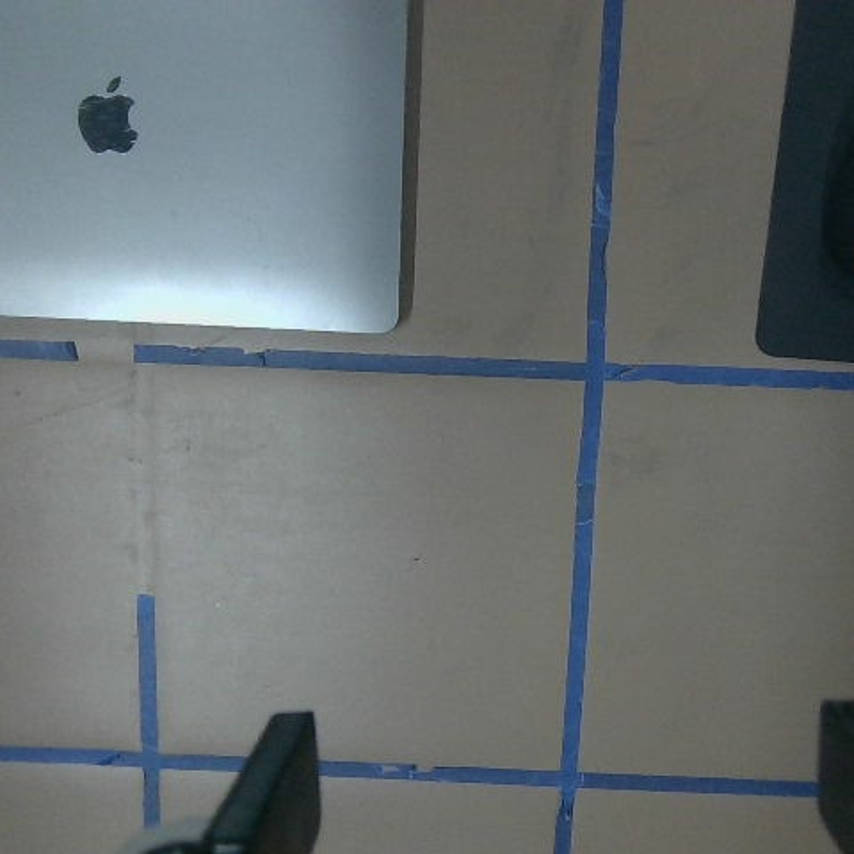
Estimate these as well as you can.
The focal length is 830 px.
Needed: the hand-frame displacement taking the fingertips to the silver-grey notebook at (152,161). (in inches) Use a full sentence. The hand-frame displacement from the fingertips to the silver-grey notebook at (152,161) is 7.6 inches left, 6.5 inches up and 11.3 inches forward.
